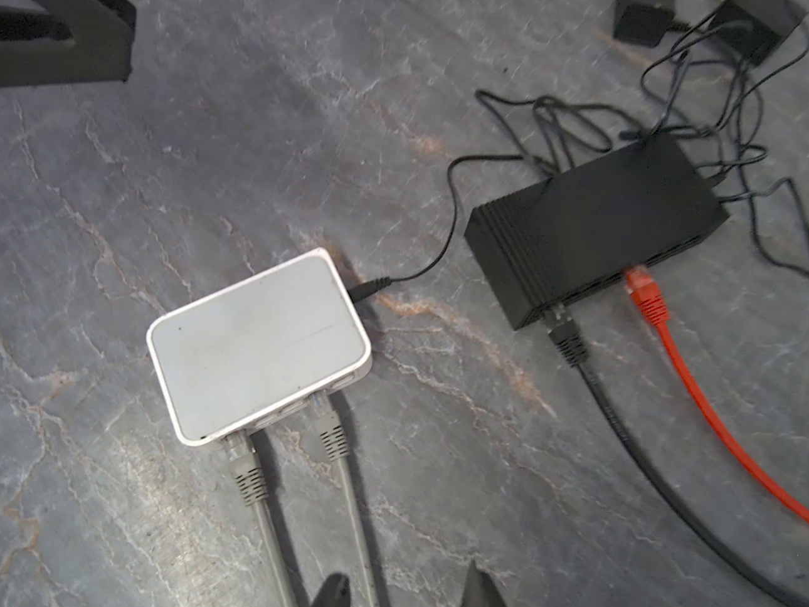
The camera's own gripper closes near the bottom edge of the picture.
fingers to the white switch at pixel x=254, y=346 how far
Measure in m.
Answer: 0.159 m.
